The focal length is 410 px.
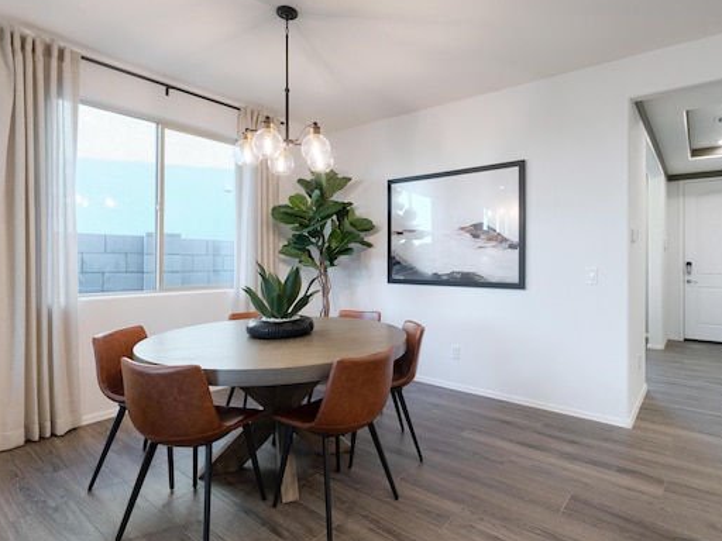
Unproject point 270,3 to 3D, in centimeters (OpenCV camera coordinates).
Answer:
(-51, -153, 243)

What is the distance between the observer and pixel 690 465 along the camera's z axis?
7.02ft

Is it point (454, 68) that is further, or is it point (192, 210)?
point (192, 210)

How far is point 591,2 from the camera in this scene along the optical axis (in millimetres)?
2217

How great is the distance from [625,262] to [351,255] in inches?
103

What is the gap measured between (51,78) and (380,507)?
10.9 feet

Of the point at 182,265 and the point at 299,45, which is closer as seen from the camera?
the point at 299,45

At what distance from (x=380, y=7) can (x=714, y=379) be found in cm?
451

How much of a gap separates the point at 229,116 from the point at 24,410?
279cm

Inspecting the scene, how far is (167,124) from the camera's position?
12.0 ft

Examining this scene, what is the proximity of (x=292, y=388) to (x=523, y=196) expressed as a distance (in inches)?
92.6

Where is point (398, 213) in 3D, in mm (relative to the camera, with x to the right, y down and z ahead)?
(392, -571, 4090)

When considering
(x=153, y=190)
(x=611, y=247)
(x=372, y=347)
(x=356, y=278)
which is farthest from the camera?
(x=356, y=278)

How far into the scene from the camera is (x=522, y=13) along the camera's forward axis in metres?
2.36

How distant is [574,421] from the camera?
284cm

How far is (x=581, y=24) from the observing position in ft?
7.96

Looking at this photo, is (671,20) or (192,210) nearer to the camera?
(671,20)

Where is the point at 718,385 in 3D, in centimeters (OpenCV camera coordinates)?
(341, 110, 357)

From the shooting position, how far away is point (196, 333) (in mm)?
2441

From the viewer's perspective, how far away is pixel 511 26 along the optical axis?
98.1 inches

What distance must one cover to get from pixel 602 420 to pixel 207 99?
165 inches

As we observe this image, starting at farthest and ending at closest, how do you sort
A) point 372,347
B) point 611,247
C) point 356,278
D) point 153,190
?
point 356,278 → point 153,190 → point 611,247 → point 372,347

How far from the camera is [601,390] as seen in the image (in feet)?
9.27
